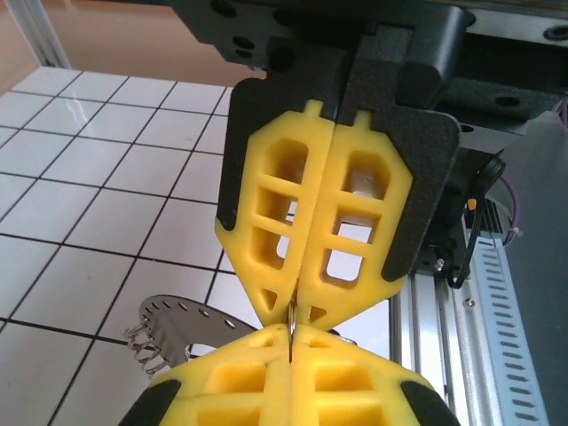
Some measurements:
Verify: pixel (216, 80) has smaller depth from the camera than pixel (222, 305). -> no
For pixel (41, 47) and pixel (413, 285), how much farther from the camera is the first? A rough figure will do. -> 328mm
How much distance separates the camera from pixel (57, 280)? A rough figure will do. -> 399mm
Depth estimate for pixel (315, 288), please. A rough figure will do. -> 92mm
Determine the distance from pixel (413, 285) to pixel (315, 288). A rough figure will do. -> 347mm
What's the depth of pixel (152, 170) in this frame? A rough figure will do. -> 518mm
